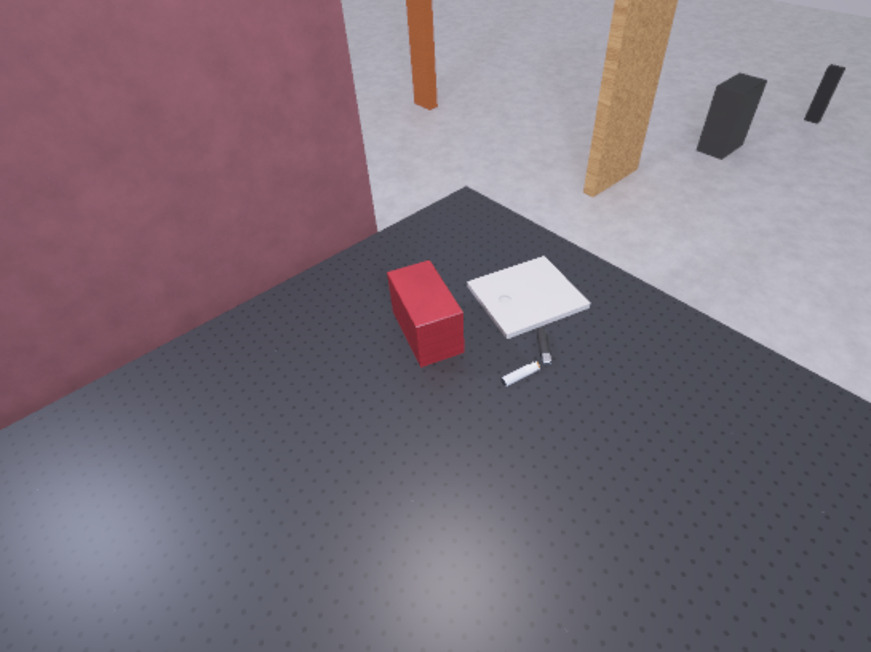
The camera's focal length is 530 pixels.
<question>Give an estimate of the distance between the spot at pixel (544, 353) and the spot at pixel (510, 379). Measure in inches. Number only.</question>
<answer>2.0</answer>
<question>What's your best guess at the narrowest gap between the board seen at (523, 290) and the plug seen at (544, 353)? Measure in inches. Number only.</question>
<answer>0.3</answer>
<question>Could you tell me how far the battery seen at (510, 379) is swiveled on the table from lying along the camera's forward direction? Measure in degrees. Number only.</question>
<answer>64</answer>
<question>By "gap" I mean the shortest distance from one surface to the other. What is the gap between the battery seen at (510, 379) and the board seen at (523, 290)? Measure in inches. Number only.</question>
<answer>1.9</answer>
